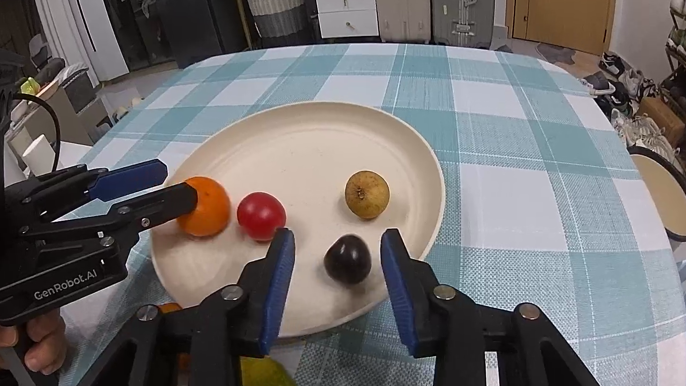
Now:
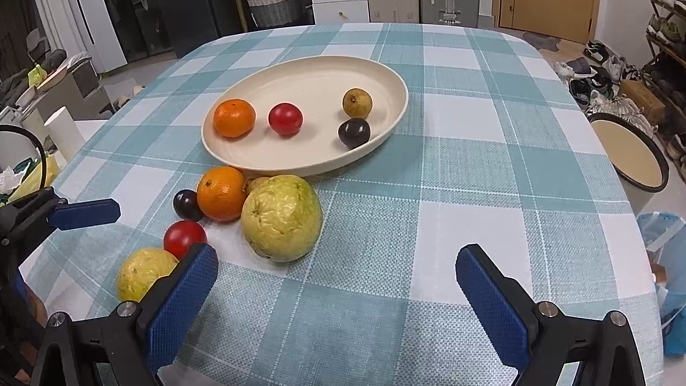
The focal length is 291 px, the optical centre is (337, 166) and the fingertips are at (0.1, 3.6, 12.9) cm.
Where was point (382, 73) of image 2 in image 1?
[399, 131]
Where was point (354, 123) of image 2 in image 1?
[350, 246]
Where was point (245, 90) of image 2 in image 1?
[216, 150]
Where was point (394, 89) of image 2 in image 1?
[418, 159]
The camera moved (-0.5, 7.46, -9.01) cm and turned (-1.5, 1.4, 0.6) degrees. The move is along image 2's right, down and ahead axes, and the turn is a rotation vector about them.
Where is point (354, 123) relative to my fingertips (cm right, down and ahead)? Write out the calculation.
In image 1: (350, 246)
Lens distortion: small
With the camera's turn undone = (350, 246) rotated by (1.5, -1.4, -0.6) degrees = (344, 238)
Disparity in y = 238 - 123 = 115 px
Pixels from centre = 238 - 166 = 72 px
Depth = (focal length * move down - pixels from centre * move ahead) / disparity = (291 * 7.46 - 72 * (-9.01)) / 115 = (2170.86 - (-648.72)) / 115 = 2819.58 / 115 = 24.5 cm
Right of the camera = (x - centre x) * depth / focal length = (354 - 337) * 24.5 / 291 = 1.4 cm
Down from the camera = (y - centre y) * depth / focal length = (123 - 166) * 24.5 / 291 = -3.6 cm
From the fingertips = (right, down, depth) - fingertips = (1.4, -3.6, 24.5) - (0.1, 3.6, 12.9) = (1.3, -7.2, 11.6) cm
Is that point where the fingertips would close? no
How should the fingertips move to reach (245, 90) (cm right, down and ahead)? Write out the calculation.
In image 1: (216, 150)
Lens distortion: too large to triangulate
Depth ~ 33.4 cm
Right of the camera ~ -11.3 cm
Down from the camera ~ -9.3 cm
From the fingertips = (right, down, depth) - fingertips = (-11.3, -9.3, 33.4) - (0.1, 3.6, 12.9) = (-11.4, -12.9, 20.5) cm
Is that point where the fingertips would close? no
